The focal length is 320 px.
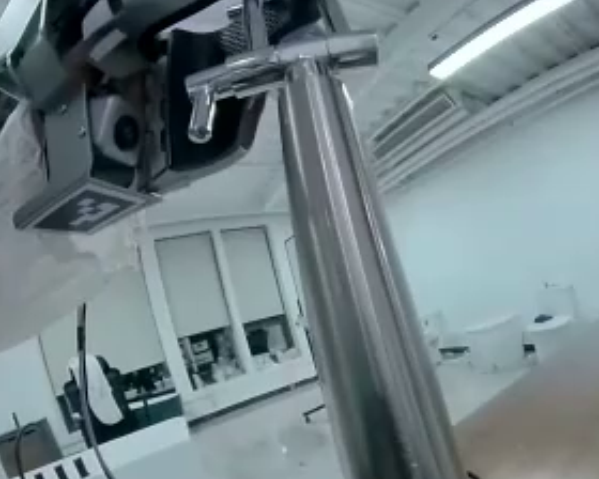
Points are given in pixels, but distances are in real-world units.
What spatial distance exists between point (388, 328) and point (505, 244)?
11.342ft

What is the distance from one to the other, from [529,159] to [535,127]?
317 mm

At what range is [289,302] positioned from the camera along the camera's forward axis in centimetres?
483.6

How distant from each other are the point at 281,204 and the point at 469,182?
2.57 m

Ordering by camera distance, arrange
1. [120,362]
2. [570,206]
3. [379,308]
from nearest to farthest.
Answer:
[379,308] → [570,206] → [120,362]

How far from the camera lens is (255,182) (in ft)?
14.18

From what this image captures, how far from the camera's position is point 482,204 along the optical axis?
3.16 m

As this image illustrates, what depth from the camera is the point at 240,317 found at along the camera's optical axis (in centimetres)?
458.2

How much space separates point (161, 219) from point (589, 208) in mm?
4901

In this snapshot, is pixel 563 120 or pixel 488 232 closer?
pixel 563 120

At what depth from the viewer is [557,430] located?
0.682 feet

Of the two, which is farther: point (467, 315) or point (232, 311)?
point (232, 311)

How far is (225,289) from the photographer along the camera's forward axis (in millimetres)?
4613

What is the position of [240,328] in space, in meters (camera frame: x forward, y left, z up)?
(4.506, 0.841, -1.167)

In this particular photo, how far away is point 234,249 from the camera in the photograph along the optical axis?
15.932 feet

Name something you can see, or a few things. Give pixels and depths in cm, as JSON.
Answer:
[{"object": "post", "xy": [375, 394], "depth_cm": 8.0}]

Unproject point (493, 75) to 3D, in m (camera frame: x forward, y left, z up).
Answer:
(2.626, -1.588, 1.618)

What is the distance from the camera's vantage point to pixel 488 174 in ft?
10.12
